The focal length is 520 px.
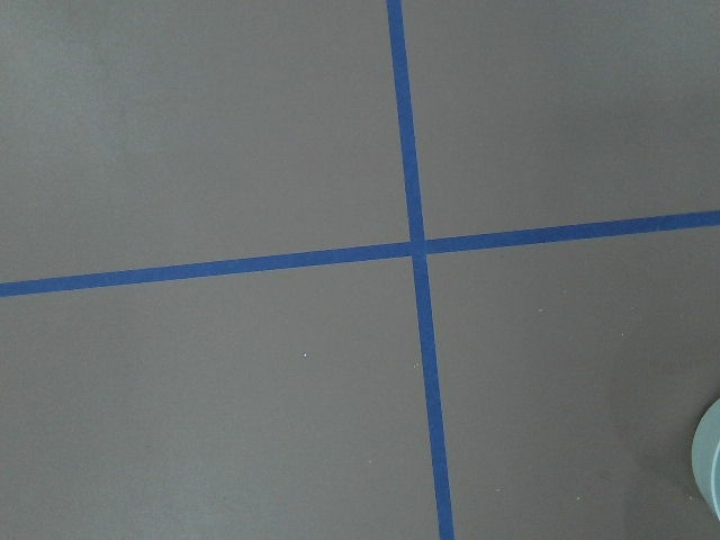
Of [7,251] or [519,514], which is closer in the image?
[519,514]

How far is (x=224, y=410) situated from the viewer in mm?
377

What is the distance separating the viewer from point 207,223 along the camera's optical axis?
37.8 centimetres

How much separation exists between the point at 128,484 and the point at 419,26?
0.391 m

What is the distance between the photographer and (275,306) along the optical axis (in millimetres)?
374

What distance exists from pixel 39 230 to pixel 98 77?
0.122 m

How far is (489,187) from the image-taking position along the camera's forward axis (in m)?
0.361

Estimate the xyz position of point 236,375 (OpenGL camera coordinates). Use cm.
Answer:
(-8.9, -7.4, -37.6)

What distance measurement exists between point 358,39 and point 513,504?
1.121 feet

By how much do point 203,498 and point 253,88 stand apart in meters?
0.299

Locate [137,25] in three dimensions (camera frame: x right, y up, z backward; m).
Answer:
(-0.163, 0.181, -0.381)

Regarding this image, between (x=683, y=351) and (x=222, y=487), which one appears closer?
(x=683, y=351)

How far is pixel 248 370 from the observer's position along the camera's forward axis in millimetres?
376

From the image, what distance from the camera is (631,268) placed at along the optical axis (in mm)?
353

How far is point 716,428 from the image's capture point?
1.111ft

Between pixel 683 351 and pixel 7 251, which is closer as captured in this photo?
pixel 683 351

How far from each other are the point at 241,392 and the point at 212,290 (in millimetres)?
76

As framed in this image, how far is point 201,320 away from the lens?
0.378m

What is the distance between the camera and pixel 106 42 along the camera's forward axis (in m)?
0.383

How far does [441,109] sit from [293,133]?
10.6 centimetres

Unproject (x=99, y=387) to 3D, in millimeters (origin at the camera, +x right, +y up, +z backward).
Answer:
(-192, -85, -385)
